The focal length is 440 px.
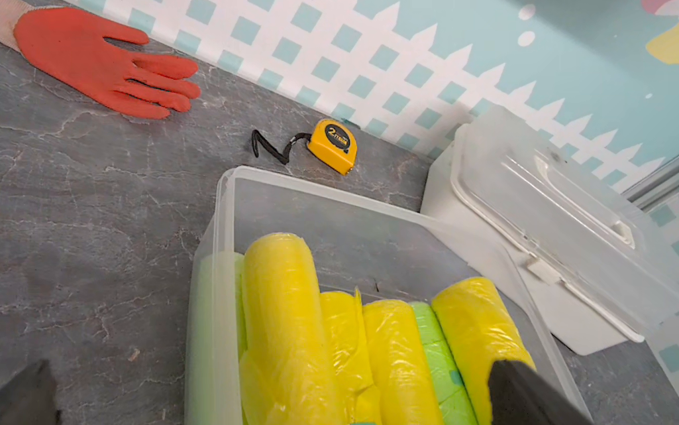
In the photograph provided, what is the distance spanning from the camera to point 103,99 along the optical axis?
0.370m

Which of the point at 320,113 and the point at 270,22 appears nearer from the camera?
the point at 270,22

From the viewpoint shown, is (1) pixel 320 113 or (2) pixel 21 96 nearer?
(2) pixel 21 96

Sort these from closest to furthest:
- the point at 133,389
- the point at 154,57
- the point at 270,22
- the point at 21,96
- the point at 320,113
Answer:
1. the point at 133,389
2. the point at 21,96
3. the point at 154,57
4. the point at 270,22
5. the point at 320,113

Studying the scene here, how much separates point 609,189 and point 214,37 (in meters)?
0.528

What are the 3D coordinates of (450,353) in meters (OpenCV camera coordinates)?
(0.085, 0.103, 0.399)

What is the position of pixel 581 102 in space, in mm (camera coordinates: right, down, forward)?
(348, -157, 703)

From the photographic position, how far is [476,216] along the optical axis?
534 mm

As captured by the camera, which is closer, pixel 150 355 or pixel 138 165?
pixel 150 355

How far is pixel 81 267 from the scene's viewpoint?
297 mm

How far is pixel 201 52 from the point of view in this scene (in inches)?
21.04

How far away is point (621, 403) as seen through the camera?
614 millimetres

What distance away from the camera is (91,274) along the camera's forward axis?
29.8 centimetres

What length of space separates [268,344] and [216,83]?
0.329 meters

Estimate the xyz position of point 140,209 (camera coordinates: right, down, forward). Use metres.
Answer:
(-0.163, -0.002, 0.347)

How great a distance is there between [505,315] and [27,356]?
0.342 meters

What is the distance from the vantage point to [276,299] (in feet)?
0.896

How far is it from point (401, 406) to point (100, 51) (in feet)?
1.264

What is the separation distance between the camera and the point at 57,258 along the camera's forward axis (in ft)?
0.949

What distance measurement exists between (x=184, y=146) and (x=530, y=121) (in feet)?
1.753

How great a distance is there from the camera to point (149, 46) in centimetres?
45.5

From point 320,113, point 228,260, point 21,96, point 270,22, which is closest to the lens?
point 228,260

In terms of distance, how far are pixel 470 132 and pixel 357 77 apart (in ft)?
0.523
